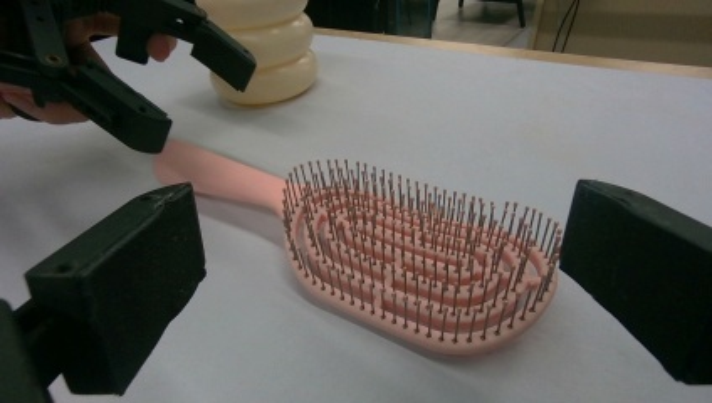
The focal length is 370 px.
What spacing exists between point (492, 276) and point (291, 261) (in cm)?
8.8

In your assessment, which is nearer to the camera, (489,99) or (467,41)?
(489,99)

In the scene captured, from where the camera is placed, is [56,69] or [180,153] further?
[180,153]

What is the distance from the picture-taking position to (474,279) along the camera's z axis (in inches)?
5.79

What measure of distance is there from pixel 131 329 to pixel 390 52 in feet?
1.428

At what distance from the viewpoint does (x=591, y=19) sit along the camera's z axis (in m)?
1.224

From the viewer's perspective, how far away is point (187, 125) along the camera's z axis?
1.040 feet

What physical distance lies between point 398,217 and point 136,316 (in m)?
0.135

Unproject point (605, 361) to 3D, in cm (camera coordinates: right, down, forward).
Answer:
(9.0, 5.7, 13.0)

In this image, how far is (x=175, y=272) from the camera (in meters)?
0.071

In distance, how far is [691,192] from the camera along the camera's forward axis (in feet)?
0.644

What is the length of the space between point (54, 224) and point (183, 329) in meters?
0.135

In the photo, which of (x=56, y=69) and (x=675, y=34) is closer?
(x=56, y=69)

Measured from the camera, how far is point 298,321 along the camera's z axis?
155 mm

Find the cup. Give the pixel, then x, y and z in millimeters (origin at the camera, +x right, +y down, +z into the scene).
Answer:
(264, 59), at (-76, -121, 307)

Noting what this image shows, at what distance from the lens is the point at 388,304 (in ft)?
0.484

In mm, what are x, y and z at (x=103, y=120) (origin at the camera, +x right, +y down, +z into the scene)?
(-121, -40, 174)

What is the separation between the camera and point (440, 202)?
0.206m
